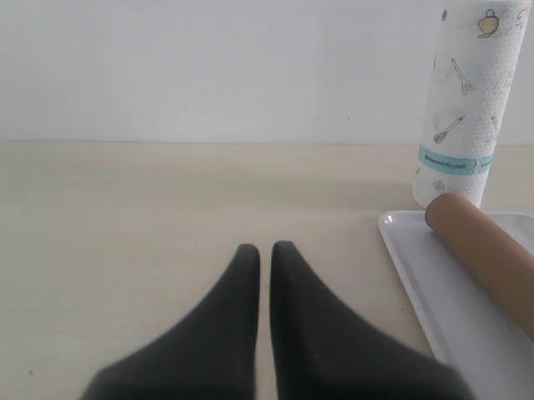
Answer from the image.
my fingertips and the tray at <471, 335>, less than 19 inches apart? Yes
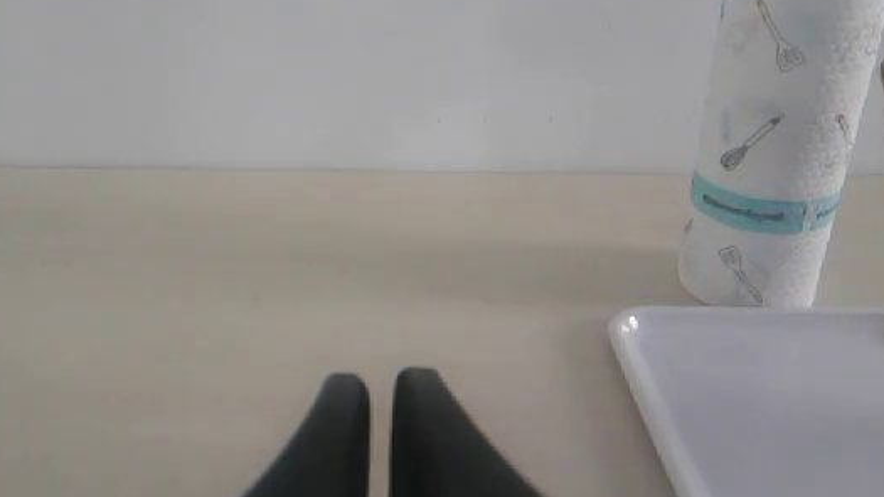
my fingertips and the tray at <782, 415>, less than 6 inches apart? No
